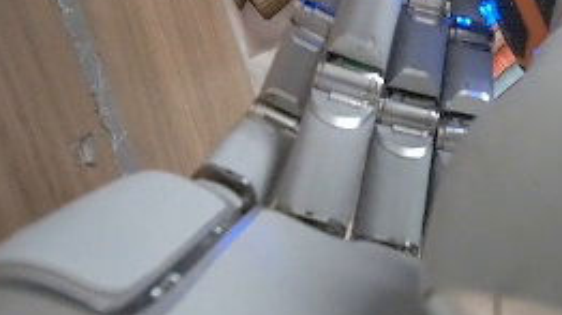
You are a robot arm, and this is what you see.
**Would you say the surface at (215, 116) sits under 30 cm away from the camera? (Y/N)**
N

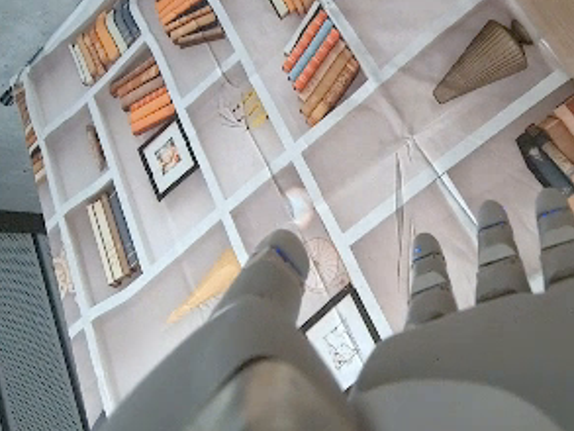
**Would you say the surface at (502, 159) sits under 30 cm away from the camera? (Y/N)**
N

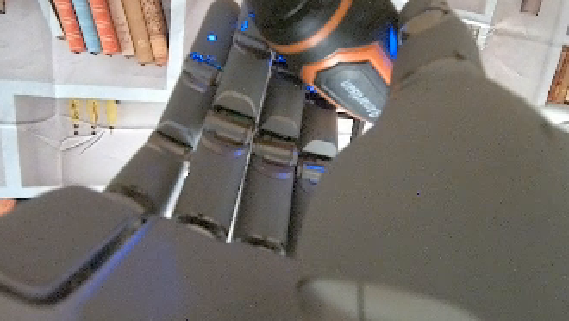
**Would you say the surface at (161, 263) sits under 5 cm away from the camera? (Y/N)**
N

